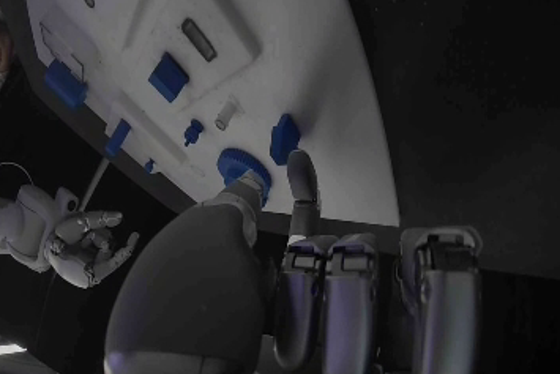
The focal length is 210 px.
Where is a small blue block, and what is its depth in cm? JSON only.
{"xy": [168, 76], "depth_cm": 12.1}
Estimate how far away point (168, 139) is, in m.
0.238
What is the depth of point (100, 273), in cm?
27.6
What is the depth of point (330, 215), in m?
0.221
